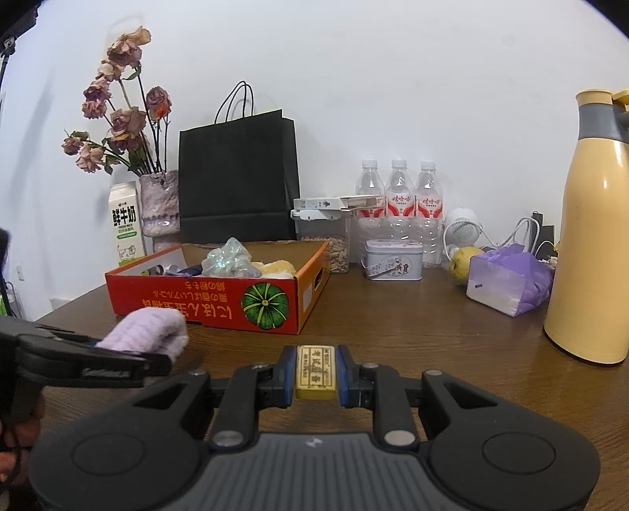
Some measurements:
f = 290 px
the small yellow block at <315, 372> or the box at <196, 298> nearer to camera The small yellow block
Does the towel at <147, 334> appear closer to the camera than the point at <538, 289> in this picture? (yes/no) Yes
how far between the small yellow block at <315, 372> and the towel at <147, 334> 16.4 centimeters
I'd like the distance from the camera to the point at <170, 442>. 5.0 centimeters
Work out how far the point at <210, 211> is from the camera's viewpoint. 55.9 centimeters
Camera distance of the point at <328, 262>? 52.0 centimeters
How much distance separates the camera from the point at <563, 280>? 24.7 centimeters
